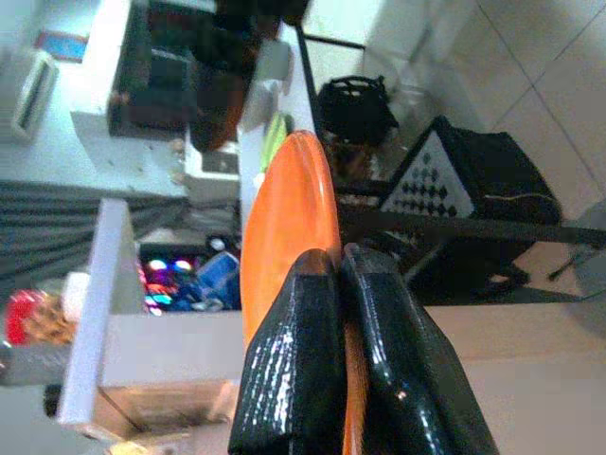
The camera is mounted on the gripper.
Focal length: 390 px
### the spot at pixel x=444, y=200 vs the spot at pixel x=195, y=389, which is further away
the spot at pixel x=444, y=200

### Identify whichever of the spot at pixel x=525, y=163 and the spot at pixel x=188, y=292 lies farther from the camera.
the spot at pixel x=188, y=292

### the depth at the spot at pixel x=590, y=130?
about 0.885 metres

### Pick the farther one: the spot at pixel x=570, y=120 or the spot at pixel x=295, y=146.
the spot at pixel x=570, y=120

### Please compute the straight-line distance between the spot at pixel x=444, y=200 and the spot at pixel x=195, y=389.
about 0.752 metres

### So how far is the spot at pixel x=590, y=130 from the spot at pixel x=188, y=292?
about 1.217 metres

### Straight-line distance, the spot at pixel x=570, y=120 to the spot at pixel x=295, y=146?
about 1.046 metres

